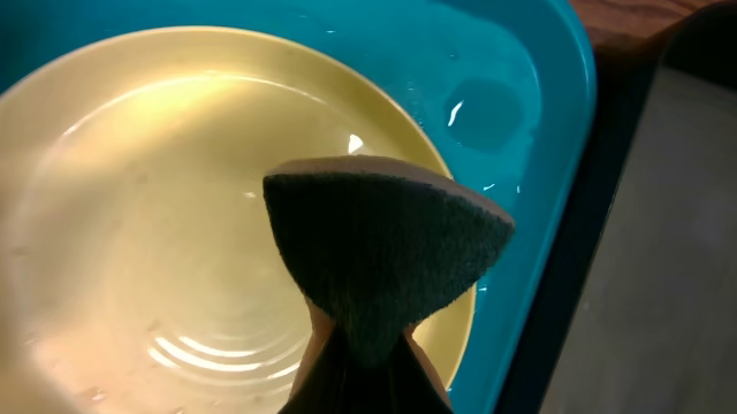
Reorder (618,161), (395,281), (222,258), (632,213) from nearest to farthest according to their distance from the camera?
1. (395,281)
2. (618,161)
3. (222,258)
4. (632,213)

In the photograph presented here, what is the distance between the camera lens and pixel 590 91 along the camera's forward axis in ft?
0.466

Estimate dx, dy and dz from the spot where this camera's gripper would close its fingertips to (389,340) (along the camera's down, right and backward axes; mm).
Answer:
(-5, 6, 14)

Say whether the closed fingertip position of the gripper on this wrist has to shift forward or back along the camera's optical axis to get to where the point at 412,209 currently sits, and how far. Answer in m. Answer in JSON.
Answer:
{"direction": "back", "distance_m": 0.018}

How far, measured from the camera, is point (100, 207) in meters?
0.139

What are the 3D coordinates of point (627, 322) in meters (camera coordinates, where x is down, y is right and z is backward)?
(0.057, 0.128, -0.181)

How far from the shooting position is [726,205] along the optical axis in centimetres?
17.6

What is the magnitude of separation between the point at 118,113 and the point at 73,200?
0.121 feet

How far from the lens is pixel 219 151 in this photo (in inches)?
5.58

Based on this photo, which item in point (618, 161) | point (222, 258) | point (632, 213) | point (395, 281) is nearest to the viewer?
point (395, 281)

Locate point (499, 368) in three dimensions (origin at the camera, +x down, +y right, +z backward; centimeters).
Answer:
(7.0, 5.8, -16.0)

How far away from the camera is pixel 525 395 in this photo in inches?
5.71

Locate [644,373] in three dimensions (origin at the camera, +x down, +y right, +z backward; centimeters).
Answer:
(8.5, 14.1, -18.7)

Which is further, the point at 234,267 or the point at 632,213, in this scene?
the point at 632,213

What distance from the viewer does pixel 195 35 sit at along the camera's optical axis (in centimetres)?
12.6

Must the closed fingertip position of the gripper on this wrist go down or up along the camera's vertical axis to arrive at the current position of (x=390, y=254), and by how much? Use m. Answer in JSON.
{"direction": "up", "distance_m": 0.025}

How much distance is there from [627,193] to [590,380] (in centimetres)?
9.4

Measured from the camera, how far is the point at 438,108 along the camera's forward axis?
0.498ft

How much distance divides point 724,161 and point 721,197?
1.7 centimetres

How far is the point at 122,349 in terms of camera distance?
5.86 inches

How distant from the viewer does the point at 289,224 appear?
8.1 centimetres

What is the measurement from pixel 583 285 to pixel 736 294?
12.3cm

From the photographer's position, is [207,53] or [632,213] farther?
[632,213]

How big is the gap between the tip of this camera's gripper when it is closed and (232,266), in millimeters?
77

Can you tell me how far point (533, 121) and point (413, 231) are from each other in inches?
4.23

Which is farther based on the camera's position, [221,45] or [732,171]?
[732,171]

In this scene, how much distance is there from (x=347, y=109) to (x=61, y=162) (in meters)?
0.107
